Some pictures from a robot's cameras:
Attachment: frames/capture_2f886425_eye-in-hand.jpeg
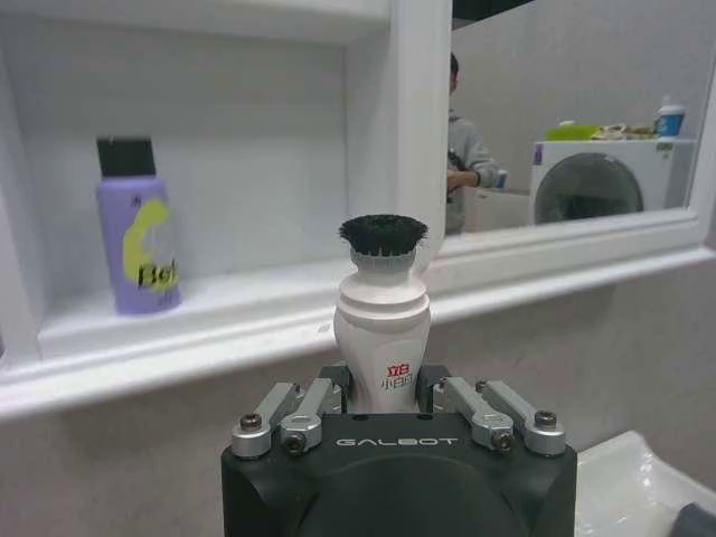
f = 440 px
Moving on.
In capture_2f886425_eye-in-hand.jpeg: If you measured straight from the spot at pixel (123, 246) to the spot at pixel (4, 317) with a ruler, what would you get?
74 mm

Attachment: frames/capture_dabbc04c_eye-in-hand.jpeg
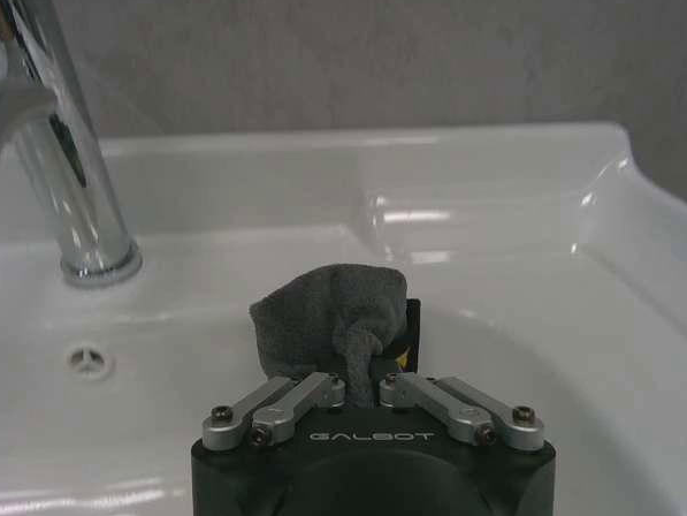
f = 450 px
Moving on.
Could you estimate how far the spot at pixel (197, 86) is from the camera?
305 mm

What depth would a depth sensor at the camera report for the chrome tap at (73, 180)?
245 mm

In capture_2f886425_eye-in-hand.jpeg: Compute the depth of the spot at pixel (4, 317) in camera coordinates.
247 mm

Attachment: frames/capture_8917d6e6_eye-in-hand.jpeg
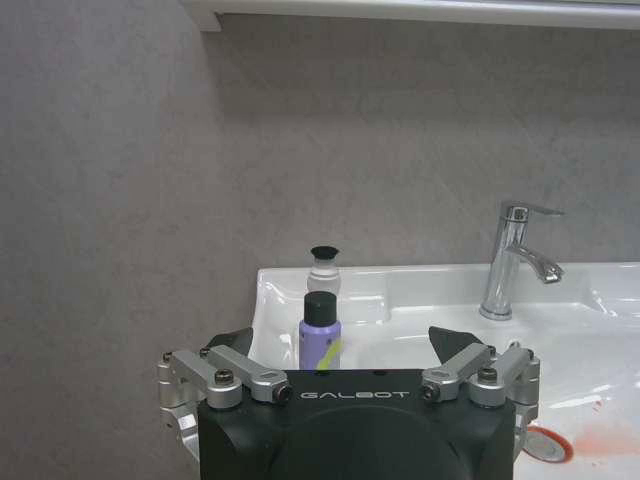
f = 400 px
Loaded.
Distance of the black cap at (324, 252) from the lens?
496 mm

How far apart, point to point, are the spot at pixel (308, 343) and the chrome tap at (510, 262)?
378 mm

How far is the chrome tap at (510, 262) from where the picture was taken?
614 mm

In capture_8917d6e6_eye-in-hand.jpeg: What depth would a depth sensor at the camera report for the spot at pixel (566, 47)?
617 mm

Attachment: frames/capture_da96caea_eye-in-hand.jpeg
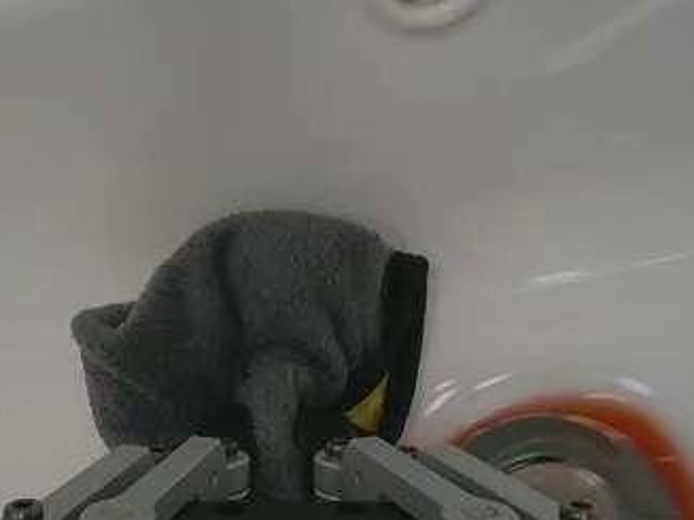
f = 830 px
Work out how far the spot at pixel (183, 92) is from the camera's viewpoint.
211 mm

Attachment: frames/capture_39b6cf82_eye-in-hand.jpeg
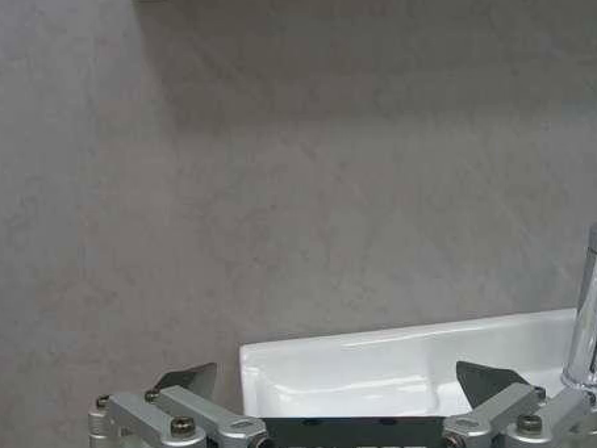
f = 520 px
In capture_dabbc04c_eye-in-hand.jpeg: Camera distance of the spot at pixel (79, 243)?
270 mm

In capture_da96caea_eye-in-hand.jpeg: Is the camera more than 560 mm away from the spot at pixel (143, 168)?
no

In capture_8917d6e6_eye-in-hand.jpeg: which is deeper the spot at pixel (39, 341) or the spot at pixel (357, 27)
the spot at pixel (39, 341)

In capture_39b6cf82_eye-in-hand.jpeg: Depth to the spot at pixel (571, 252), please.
620 mm

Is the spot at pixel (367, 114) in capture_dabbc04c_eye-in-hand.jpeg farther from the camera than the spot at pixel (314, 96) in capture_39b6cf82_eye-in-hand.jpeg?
no

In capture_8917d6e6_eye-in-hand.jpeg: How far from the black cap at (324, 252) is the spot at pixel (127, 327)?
411 mm

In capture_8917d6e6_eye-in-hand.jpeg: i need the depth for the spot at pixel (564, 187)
680 mm

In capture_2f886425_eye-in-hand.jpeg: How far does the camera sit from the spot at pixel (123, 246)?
279 mm

